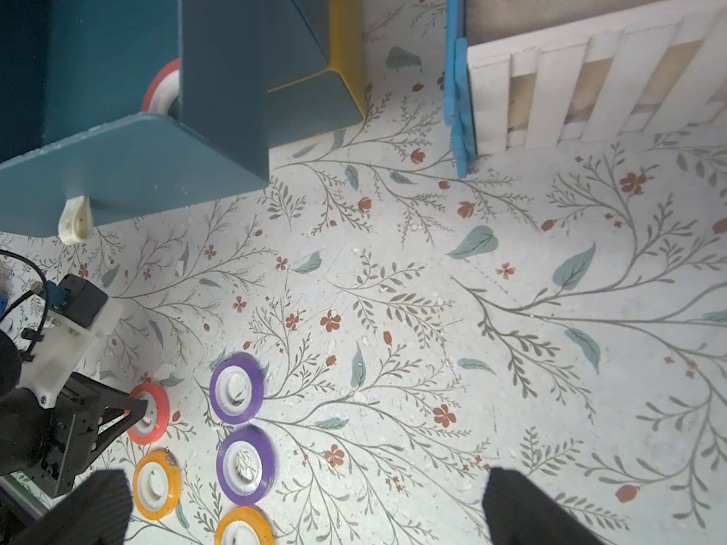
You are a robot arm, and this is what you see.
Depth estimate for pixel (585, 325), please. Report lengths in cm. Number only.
26.7

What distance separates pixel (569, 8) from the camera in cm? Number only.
24.0

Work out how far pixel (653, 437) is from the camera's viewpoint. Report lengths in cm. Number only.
24.9

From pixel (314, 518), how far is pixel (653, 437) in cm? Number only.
22.6

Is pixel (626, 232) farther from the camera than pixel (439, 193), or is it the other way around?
pixel (439, 193)

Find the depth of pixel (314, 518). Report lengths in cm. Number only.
29.9

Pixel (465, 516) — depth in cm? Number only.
26.9

